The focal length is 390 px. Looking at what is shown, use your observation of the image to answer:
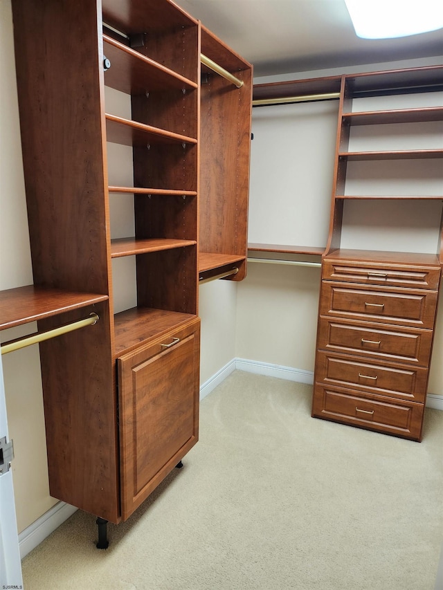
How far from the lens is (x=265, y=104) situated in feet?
9.30

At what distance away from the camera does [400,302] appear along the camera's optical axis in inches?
91.7

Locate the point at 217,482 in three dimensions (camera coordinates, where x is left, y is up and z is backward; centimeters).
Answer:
(2, -98, -205)

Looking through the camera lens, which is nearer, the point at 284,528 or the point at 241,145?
the point at 284,528

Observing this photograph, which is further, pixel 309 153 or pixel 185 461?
pixel 309 153

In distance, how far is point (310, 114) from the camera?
9.32ft

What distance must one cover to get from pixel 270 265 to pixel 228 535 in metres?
2.00

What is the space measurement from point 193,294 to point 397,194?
1.68m

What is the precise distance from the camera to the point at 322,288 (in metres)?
2.49

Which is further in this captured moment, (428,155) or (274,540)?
(428,155)

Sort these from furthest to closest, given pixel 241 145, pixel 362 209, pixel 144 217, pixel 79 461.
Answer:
pixel 362 209 → pixel 241 145 → pixel 144 217 → pixel 79 461

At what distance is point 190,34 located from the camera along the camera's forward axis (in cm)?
168

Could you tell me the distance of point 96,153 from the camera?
128cm

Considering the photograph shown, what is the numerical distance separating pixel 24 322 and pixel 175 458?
1144 millimetres

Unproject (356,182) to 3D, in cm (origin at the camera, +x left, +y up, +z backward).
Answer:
(-95, 79, -279)

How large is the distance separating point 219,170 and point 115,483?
5.87 ft

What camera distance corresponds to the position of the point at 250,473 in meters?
2.13

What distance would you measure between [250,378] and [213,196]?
62.6 inches

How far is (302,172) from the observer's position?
295 cm

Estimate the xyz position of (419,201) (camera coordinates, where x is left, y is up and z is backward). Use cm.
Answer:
(-132, 62, -262)

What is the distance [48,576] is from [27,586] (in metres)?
0.07

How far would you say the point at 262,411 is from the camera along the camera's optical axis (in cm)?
279

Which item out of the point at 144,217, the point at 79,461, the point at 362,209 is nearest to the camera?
the point at 79,461
